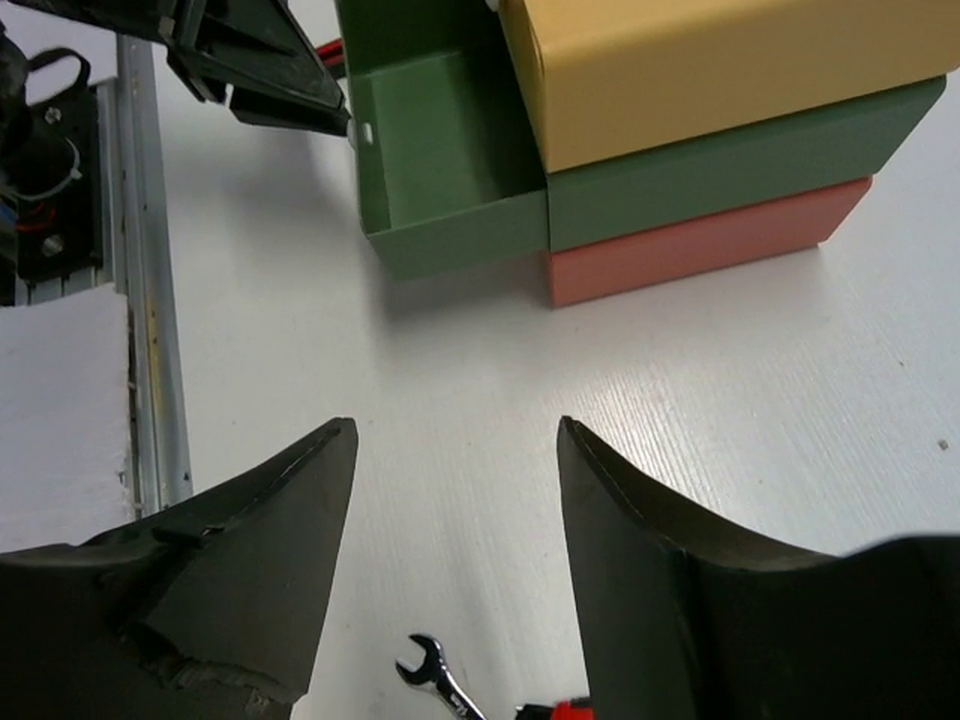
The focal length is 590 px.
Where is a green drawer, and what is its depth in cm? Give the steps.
Location: (837, 143)
Edge pixels: (550, 214), (917, 123)
Span in pixels = √((917 - 550)² + (214 - 123)²) = 378 px
True span ≈ 19.6 cm
Distance = focal length × true span / span in pixels = 590 × 19.6 / 378 = 30.6 cm
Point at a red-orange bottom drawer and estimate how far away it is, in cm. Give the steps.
Location: (771, 228)
Edge pixels: (549, 281), (852, 209)
Span in pixels = √((852 - 549)² + (281 - 209)²) = 311 px
True span ≈ 20.2 cm
Distance = focal length × true span / span in pixels = 590 × 20.2 / 311 = 38.3 cm
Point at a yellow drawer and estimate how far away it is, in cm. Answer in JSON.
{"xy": [621, 75], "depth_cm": 22.9}
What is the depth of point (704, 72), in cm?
23.8
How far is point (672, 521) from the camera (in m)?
0.085
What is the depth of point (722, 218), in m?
0.351
